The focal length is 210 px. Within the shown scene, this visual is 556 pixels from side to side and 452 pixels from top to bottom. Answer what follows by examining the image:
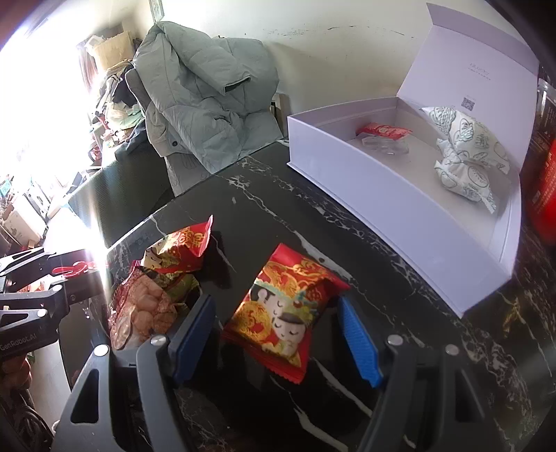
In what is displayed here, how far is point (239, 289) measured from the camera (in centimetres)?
14.7

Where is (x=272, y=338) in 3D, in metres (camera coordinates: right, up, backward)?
(-0.002, -0.051, -0.103)

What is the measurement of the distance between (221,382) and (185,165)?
2.204 ft

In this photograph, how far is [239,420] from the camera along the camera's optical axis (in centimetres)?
9.3

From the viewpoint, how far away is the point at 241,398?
0.335 ft

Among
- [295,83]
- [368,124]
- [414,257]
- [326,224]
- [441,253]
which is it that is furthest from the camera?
[295,83]

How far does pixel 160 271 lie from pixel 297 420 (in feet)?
0.44

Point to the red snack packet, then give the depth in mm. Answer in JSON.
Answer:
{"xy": [288, 309], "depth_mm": 108}

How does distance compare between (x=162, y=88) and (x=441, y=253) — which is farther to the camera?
(x=162, y=88)

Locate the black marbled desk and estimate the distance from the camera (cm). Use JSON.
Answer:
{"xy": [278, 194], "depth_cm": 20.2}

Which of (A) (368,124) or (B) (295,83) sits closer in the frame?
(A) (368,124)

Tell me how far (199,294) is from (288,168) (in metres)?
0.16

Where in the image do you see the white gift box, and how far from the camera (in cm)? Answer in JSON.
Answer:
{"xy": [392, 204], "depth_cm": 13.3}

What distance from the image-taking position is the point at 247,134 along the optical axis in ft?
2.30

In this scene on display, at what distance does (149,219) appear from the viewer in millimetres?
203

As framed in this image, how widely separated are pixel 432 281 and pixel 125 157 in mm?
964

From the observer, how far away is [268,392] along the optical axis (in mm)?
104

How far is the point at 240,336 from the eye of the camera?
107 millimetres

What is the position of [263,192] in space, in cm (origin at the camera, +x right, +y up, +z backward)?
(-1.2, 4.7, -20.6)

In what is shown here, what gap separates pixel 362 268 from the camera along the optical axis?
0.482 feet
